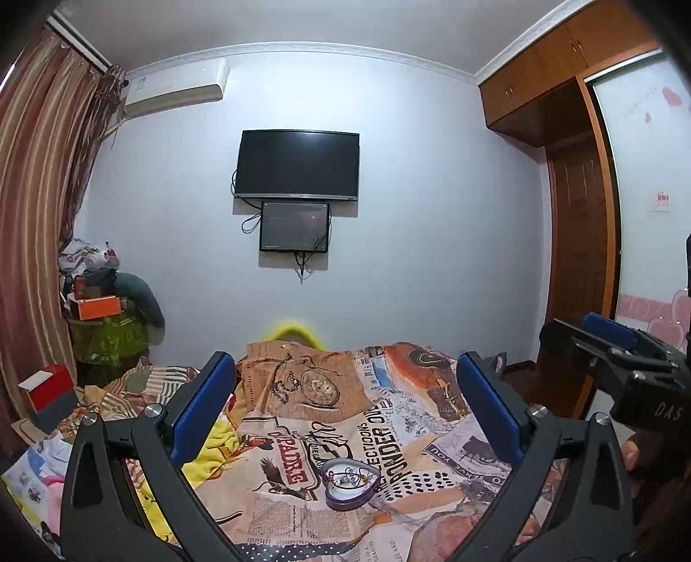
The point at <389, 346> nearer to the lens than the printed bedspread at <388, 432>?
No.
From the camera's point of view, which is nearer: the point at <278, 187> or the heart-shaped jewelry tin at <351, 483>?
The heart-shaped jewelry tin at <351, 483>.
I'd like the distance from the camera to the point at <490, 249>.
1.77 m.
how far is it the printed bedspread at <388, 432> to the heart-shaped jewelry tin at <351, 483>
0.19 m.
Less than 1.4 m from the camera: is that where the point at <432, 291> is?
No.
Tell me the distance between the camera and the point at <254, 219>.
1.51 m.
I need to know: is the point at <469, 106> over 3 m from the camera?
No.
